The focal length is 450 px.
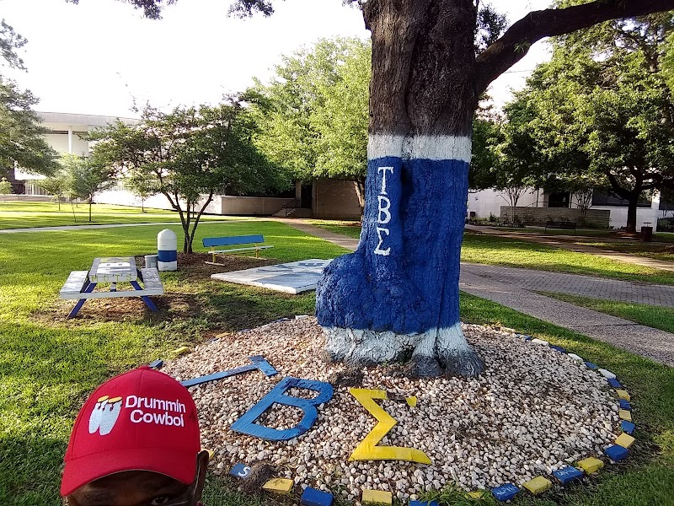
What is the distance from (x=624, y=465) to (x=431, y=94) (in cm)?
310

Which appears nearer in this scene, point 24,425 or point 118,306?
point 24,425

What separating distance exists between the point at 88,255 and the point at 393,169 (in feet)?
33.1

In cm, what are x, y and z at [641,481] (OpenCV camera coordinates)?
(191, 143, 280)

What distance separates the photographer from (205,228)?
67.8 feet

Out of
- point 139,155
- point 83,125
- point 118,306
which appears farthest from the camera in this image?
point 83,125

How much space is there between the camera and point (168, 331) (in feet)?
18.6

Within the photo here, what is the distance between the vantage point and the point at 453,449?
116 inches

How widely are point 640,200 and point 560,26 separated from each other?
33334 mm

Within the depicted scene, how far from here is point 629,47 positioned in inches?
595

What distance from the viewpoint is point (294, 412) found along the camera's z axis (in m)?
3.32

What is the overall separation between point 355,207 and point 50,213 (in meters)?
22.1

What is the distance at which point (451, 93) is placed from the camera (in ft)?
12.4

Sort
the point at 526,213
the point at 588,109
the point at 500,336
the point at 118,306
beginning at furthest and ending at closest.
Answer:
the point at 526,213 > the point at 588,109 > the point at 118,306 > the point at 500,336

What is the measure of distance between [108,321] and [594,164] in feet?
50.2

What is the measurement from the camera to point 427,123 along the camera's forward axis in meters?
3.82

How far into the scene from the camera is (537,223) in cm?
3381

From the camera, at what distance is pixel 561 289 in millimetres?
9359

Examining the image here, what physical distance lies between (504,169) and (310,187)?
21.6 metres

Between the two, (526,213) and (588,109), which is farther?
(526,213)

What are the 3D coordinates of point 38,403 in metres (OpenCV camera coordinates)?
(-2.47, 1.24, 3.69)

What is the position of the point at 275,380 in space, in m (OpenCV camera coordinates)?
(-0.52, 1.10, 3.83)

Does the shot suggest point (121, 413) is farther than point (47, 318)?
No
